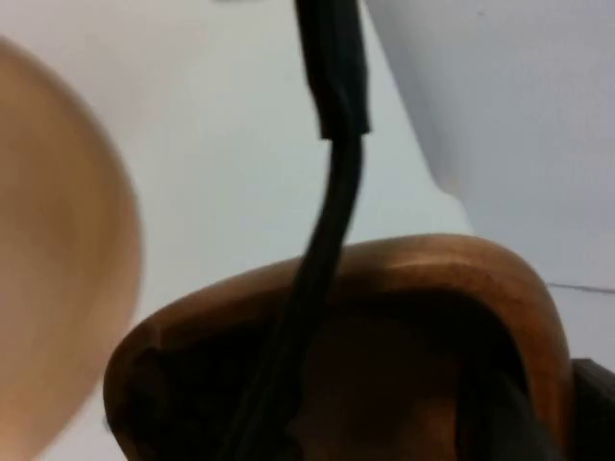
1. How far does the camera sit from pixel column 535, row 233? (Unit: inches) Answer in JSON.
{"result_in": 21.6}
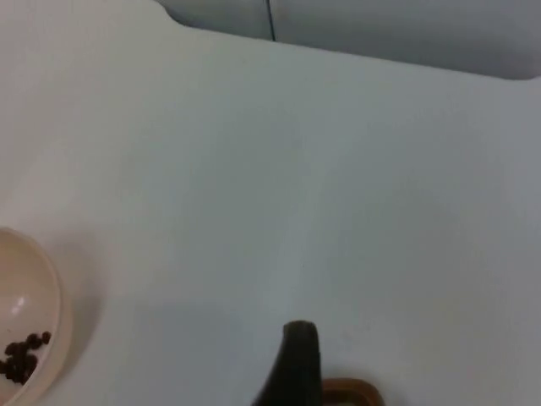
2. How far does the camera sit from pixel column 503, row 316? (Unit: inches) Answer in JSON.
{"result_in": 14.9}
